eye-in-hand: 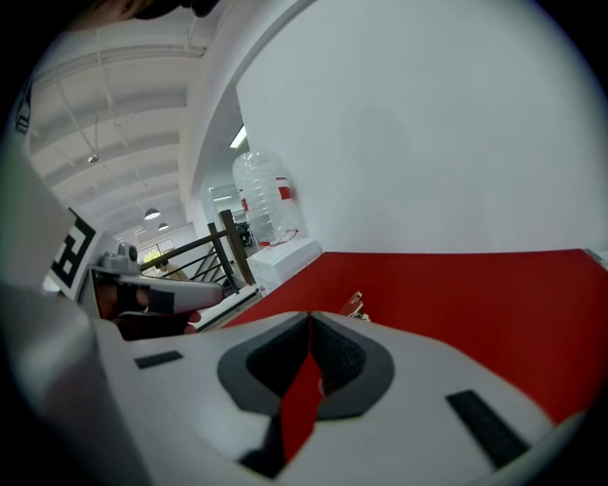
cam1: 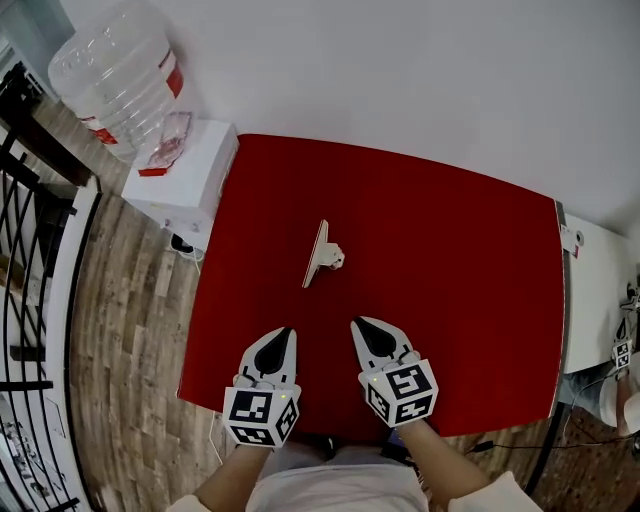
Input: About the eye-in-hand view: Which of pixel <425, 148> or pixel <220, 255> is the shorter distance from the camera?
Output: Pixel <425, 148> sits closer.
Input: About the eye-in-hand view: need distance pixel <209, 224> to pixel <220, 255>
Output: They're about 1.428 metres apart.
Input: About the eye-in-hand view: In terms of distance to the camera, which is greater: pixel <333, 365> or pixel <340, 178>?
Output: Pixel <340, 178> sits farther back.
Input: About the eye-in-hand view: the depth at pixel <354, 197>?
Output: Approximately 0.537 metres.
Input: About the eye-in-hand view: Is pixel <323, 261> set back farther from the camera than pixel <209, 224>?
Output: No
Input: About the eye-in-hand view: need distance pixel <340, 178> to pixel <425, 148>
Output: Somewhere around 0.321 metres.
